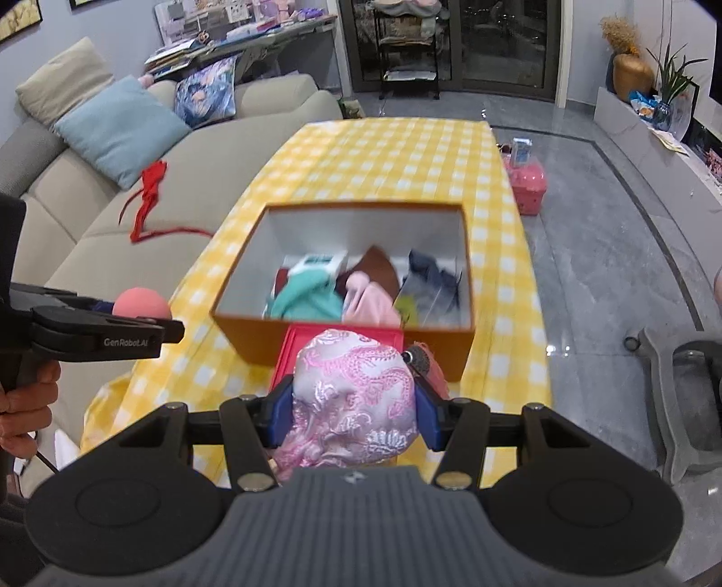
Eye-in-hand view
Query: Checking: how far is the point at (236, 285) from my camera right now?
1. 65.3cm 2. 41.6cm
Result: 2.
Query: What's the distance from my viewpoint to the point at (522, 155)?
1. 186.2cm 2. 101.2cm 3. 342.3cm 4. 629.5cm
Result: 2.
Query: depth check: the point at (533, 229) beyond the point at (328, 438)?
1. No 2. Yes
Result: 2.
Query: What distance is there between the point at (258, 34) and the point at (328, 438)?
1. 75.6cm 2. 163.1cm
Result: 2.
